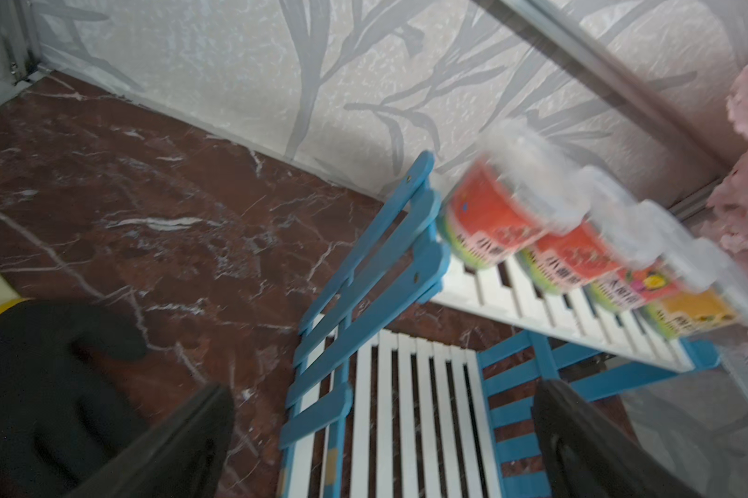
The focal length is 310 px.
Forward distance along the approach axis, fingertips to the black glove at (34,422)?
About 8.7 cm.
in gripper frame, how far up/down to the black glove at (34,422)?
15.2 cm down.
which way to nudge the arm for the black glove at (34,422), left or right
Left.
